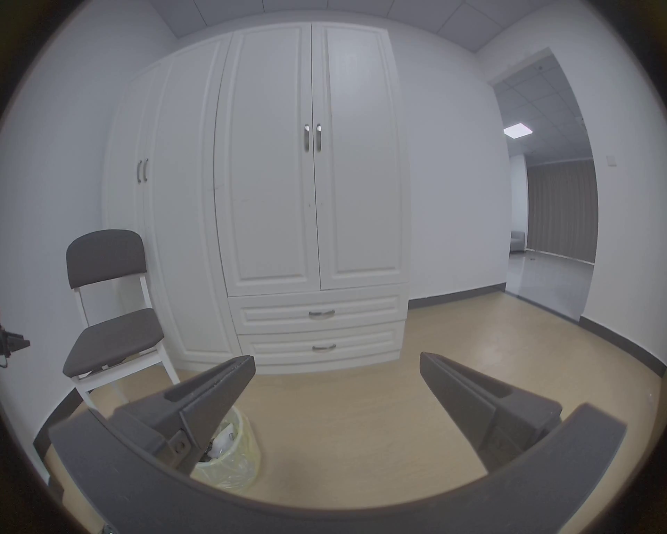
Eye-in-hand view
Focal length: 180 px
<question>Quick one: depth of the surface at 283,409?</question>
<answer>Estimated at 61.9 cm.</answer>
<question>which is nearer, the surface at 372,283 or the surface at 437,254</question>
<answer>Pretty sure it's the surface at 372,283.</answer>
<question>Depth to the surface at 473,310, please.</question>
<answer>Depth: 131.1 cm.</answer>
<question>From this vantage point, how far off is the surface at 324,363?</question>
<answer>Close to 82.9 cm.</answer>
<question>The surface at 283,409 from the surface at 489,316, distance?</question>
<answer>About 161.1 cm, straight-line.</answer>
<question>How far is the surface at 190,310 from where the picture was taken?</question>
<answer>Estimated at 68.7 cm.</answer>
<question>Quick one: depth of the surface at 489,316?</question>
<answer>Maybe 117.5 cm.</answer>
